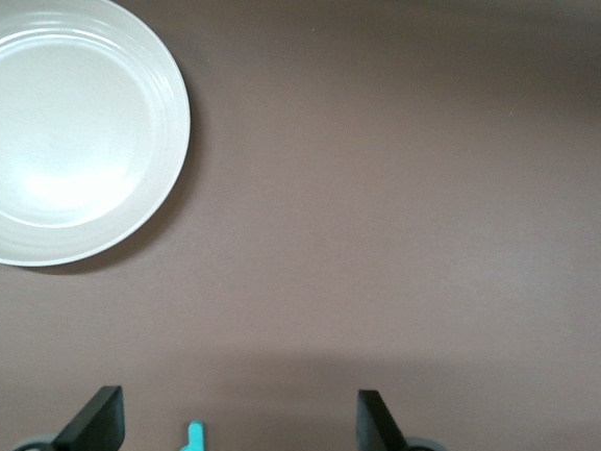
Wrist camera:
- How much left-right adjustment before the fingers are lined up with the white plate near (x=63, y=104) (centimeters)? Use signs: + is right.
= -14.1
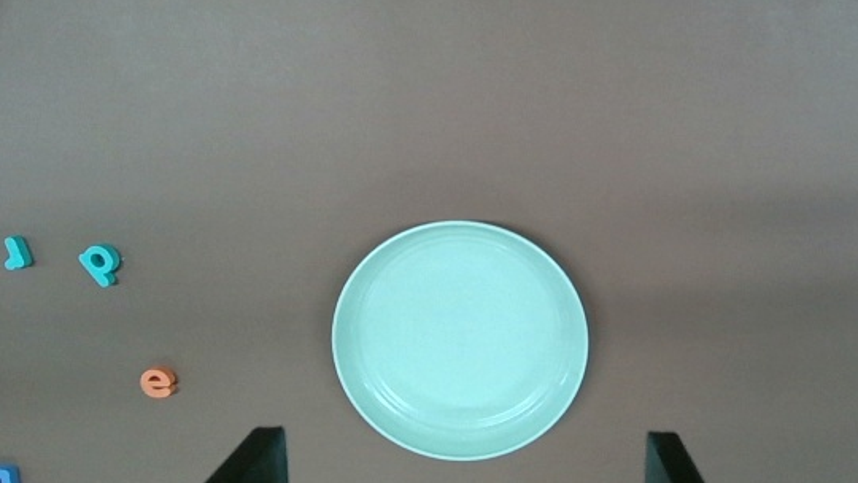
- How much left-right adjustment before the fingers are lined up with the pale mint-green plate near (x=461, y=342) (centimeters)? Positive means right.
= -2.7
